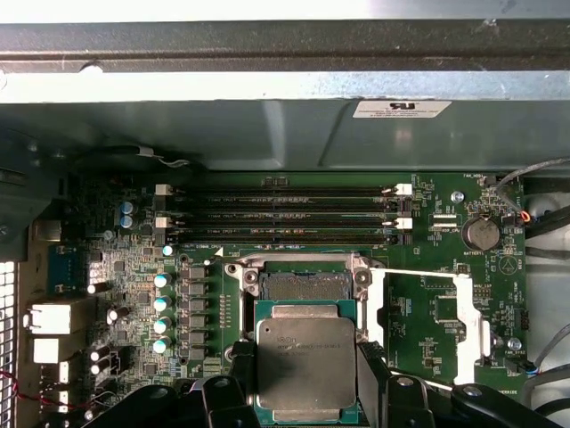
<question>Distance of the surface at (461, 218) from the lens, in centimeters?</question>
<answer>22.8 cm</answer>
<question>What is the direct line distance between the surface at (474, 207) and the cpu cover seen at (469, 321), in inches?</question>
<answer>3.3 in</answer>
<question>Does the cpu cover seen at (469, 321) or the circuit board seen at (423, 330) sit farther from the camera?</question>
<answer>the circuit board</answer>
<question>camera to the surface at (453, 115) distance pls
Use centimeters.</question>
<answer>12.5 cm</answer>
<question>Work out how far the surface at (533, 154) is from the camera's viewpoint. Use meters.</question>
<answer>0.188 m</answer>
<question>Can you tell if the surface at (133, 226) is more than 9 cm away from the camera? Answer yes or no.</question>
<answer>yes</answer>
